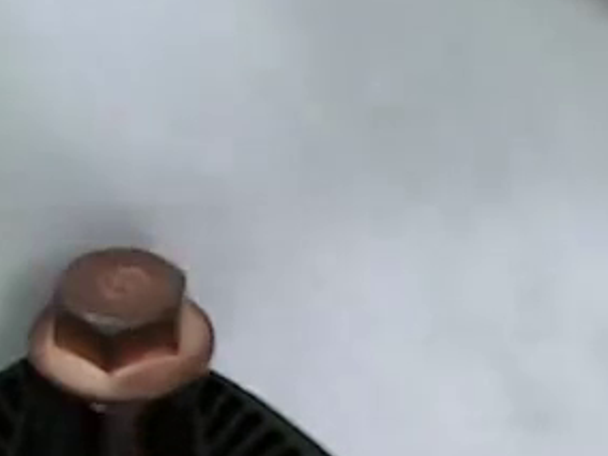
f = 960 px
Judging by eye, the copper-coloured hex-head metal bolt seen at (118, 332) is twelve centimetres from the camera.
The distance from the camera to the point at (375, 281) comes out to fifteen centimetres.
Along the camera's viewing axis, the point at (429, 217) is fourteen centimetres out.
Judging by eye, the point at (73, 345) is twelve centimetres from the camera.
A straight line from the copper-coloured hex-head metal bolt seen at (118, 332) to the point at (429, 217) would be five centimetres long.
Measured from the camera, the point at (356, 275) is fifteen centimetres away.
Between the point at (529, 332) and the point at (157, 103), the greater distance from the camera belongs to the point at (529, 332).
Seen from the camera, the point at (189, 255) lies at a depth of fourteen centimetres.
